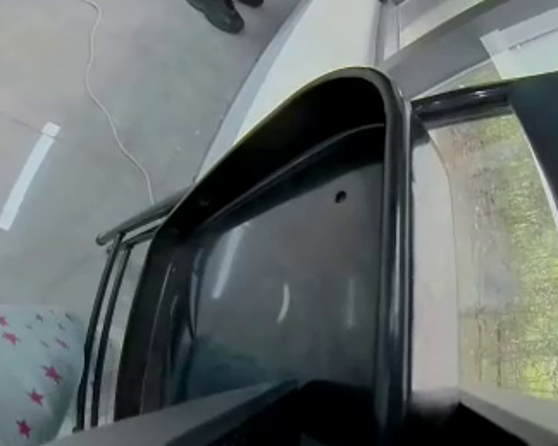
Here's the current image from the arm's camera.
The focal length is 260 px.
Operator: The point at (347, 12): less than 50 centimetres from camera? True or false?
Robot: false
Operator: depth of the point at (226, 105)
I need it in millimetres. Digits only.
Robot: 912
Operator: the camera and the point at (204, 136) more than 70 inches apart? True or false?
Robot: false
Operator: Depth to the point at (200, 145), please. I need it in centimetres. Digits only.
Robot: 83
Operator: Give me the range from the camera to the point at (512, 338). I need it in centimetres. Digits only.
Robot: 25
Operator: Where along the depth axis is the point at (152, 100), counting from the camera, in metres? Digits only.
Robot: 0.78
